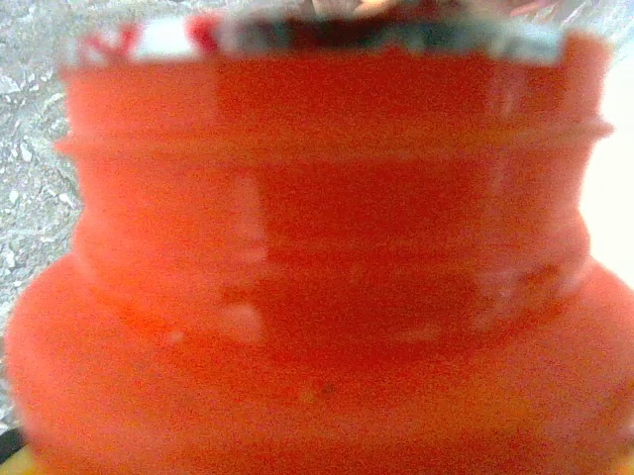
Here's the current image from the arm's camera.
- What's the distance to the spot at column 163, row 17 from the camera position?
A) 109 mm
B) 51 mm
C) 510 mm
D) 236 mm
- A
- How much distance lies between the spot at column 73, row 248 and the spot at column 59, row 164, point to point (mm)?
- 27 mm
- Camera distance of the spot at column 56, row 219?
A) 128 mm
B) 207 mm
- A
